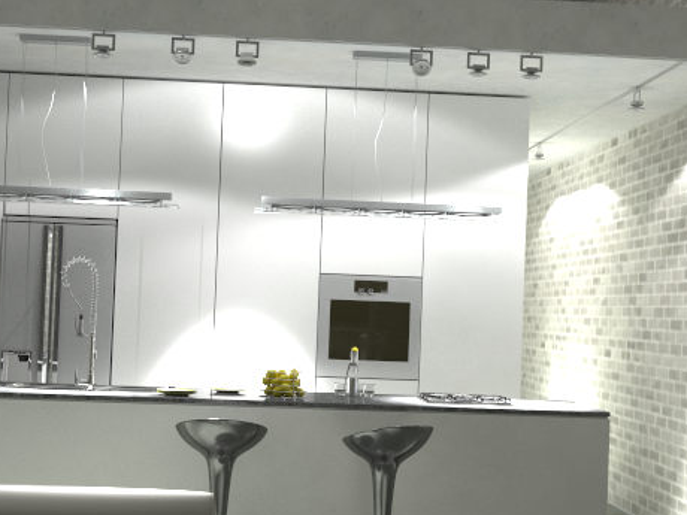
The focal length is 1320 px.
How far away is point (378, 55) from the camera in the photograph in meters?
7.79

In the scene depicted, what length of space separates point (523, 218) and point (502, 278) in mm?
435

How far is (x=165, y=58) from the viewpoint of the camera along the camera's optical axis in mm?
8264

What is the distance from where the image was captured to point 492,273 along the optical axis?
9.06 m

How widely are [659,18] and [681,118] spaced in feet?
5.81

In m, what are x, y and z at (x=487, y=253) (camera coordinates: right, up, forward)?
(0.99, 0.03, 9.06)

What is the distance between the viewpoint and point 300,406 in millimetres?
7038

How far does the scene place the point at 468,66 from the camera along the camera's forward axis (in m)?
7.60

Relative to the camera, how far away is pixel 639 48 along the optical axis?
7650 mm

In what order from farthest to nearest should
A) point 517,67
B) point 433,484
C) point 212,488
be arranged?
point 517,67, point 433,484, point 212,488

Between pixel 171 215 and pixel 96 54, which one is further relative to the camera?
pixel 171 215

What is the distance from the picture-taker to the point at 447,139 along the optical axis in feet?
29.8

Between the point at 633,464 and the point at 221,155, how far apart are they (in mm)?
3953

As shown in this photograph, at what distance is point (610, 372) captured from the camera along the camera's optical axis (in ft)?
35.6

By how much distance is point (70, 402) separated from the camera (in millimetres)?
6954

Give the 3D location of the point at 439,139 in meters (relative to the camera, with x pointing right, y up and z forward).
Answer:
(0.66, 0.81, 9.07)

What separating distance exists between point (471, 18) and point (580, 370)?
5060 mm

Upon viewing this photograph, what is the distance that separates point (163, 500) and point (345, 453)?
1.86 m

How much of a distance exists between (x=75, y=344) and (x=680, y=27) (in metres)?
4.34

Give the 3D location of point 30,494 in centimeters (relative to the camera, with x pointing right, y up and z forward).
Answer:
(-126, -96, 531)

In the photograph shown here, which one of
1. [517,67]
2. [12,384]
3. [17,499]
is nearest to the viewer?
[17,499]

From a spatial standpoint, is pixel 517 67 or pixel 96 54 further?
pixel 517 67

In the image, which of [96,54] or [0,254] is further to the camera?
[0,254]
